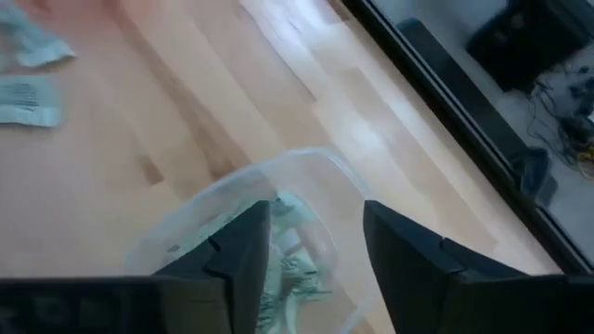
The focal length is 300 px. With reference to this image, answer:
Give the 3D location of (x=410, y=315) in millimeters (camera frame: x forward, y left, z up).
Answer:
(74, -29, -37)

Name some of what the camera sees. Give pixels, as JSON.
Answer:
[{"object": "clear tub", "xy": [303, 221]}]

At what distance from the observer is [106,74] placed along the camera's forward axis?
20.3 cm

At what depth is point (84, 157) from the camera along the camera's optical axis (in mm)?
178

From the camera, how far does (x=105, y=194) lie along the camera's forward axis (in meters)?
0.174

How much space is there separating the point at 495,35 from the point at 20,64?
8.125 feet

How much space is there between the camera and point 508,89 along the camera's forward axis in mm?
2096

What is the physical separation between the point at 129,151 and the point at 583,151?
2.884 metres

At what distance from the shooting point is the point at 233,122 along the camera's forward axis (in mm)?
226

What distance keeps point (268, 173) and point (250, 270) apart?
146 millimetres

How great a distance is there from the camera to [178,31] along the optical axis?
24.1 cm

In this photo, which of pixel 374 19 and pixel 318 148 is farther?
pixel 374 19

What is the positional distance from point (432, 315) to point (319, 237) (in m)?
0.151

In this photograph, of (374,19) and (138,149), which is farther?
(374,19)

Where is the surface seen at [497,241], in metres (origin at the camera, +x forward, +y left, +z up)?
(0.284, -0.191, -0.072)

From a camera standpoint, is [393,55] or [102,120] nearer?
[102,120]

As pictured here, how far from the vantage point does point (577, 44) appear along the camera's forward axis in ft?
5.756

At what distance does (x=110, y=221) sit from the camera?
169 mm
